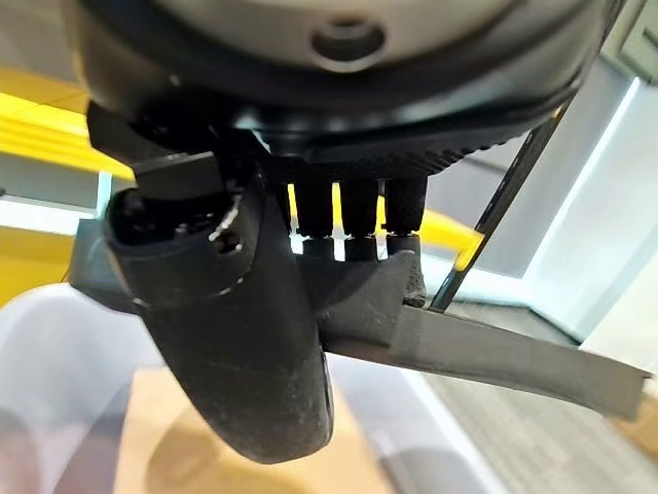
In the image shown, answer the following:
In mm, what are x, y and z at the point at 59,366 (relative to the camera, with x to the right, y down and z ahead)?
(-284, 115, 325)

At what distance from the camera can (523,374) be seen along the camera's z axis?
10.9 cm

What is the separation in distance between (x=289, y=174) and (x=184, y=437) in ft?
1.02

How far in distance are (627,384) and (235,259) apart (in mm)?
153

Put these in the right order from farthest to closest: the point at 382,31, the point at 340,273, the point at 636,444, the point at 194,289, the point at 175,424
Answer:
1. the point at 636,444
2. the point at 175,424
3. the point at 340,273
4. the point at 194,289
5. the point at 382,31

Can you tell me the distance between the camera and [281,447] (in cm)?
8.8

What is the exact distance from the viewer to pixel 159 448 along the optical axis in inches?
10.82

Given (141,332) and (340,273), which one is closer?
(340,273)

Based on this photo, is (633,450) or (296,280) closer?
(296,280)

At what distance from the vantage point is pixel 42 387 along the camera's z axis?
1.056 ft

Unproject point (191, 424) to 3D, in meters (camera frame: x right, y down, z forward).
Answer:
(-0.133, 0.162, 0.301)

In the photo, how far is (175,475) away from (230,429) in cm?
24.4

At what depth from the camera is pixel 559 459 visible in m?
0.89

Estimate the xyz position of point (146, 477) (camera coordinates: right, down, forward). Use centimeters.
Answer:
(-14.9, 17.9, 25.2)

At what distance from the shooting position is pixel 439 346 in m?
0.10

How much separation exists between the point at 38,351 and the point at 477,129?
42.6cm

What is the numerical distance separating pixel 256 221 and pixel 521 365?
10.5 centimetres

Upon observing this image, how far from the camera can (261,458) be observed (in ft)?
0.30

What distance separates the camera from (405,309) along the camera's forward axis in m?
0.10

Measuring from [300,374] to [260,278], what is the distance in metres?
0.03

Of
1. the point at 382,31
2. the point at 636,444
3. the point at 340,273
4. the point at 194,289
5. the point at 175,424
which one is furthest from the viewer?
the point at 636,444

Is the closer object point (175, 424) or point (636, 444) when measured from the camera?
point (175, 424)

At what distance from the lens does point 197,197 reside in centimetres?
6.3
